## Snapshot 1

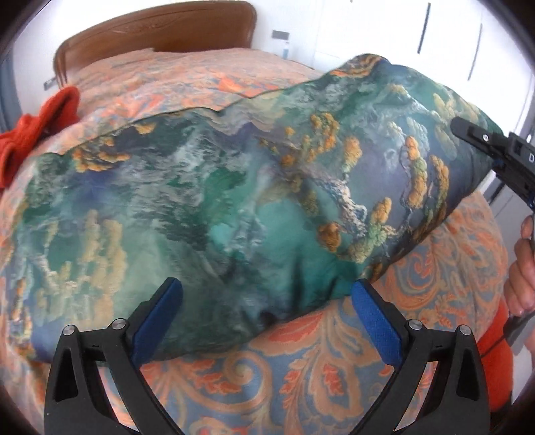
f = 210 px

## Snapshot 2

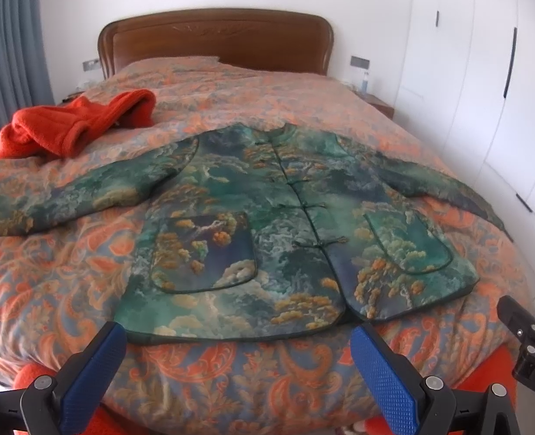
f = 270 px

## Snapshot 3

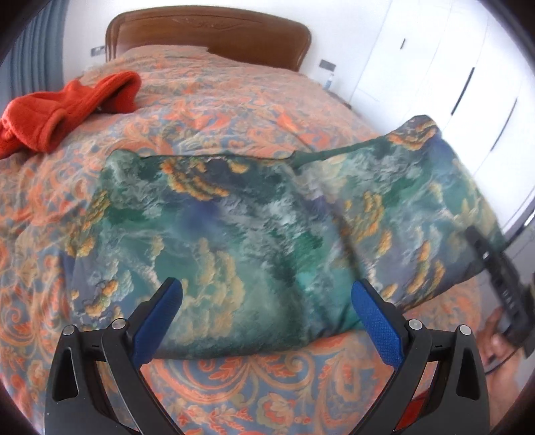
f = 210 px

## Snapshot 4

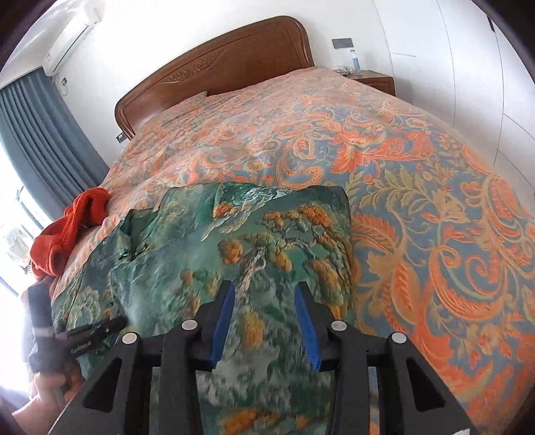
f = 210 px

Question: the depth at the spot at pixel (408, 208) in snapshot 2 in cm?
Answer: Approximately 49.3 cm

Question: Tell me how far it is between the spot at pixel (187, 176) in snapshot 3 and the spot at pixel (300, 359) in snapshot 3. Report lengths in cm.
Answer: Approximately 25.5 cm

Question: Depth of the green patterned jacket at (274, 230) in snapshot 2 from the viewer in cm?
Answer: Approximately 38.8 cm

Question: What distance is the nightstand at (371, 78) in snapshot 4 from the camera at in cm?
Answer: Approximately 99.3 cm

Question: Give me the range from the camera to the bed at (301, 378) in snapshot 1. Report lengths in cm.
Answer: Approximately 11.0 cm

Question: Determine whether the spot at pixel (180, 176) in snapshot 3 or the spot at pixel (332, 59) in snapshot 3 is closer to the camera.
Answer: The spot at pixel (180, 176) in snapshot 3

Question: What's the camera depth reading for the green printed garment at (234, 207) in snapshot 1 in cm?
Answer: Approximately 14.6 cm

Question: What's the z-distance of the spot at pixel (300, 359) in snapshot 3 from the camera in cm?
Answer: Approximately 18.4 cm

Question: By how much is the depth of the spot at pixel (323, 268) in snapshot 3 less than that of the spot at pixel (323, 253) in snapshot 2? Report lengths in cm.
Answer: 14.2 cm

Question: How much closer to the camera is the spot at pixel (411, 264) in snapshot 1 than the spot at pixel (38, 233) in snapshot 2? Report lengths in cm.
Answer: 17.7 cm

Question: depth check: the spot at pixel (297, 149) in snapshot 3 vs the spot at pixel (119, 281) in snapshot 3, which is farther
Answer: The spot at pixel (297, 149) in snapshot 3

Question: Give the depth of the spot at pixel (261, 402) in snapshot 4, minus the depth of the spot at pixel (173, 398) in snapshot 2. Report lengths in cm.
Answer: -14.1 cm

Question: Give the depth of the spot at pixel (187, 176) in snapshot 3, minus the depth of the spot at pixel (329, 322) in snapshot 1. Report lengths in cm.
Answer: 11.1 cm

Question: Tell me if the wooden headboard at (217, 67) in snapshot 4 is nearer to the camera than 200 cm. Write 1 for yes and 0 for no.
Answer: 1

